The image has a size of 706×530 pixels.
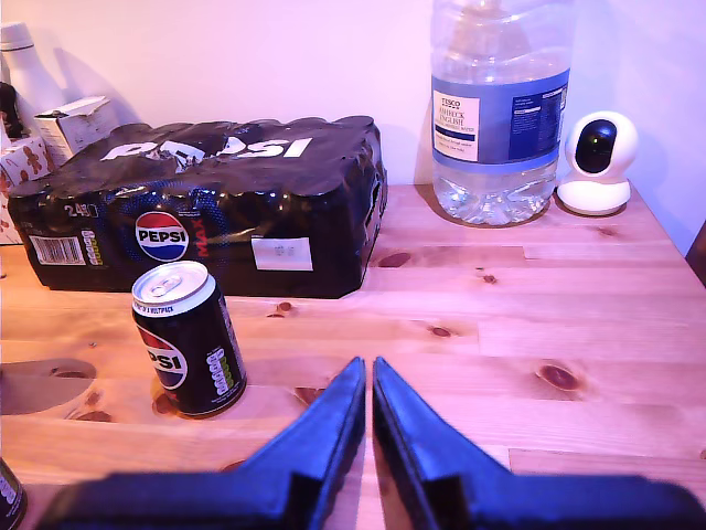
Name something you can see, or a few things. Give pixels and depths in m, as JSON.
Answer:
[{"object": "logo-facing can", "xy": [190, 337], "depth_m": 0.360}]

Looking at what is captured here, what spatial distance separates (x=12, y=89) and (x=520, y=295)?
734mm

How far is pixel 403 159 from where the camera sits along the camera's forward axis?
2.371 ft

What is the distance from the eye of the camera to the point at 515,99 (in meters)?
0.523

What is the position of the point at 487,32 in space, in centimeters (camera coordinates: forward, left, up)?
(50.4, -12.7, 23.6)

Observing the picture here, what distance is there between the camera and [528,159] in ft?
1.848

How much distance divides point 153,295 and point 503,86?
15.55 inches

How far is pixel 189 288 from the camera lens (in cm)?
36.0

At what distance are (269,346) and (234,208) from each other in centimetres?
14.0

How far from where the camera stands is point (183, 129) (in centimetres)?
68.9

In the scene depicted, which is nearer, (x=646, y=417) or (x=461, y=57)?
(x=646, y=417)

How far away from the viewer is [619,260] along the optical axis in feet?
1.750

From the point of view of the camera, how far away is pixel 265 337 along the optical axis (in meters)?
0.482

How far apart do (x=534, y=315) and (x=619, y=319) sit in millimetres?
73

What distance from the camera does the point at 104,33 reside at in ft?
2.305

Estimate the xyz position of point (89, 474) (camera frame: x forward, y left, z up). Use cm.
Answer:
(37.0, 20.0, -15.2)

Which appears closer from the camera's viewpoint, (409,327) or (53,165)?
(409,327)

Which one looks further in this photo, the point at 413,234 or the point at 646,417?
the point at 413,234
